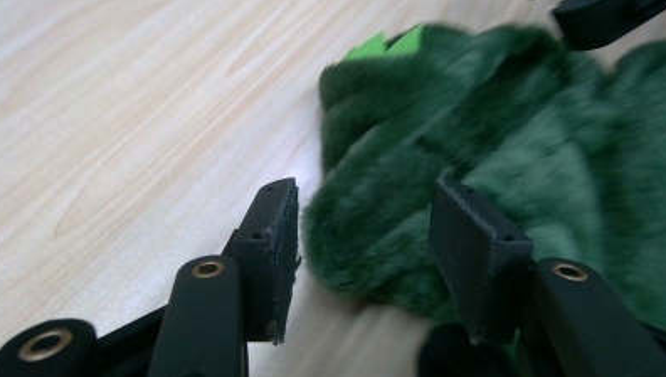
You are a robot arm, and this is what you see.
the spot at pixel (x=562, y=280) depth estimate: 6.4 cm
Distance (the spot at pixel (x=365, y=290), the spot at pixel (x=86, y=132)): 14.0 cm
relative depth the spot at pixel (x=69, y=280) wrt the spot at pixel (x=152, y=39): -5.4 cm
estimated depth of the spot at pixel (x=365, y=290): 12.5 cm
